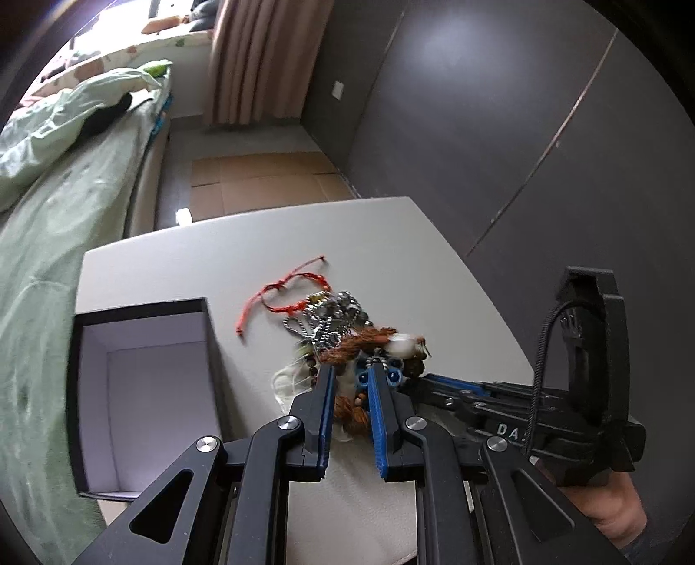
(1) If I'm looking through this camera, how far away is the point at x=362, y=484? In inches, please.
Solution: 6.3 in
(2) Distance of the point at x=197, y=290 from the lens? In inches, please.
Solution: 8.1 in
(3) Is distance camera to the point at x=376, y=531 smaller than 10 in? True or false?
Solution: True
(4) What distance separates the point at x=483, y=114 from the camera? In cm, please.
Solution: 50.3 cm
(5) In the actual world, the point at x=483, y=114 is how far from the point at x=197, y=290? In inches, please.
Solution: 29.1 in
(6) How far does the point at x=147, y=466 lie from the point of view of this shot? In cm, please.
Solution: 11.7 cm
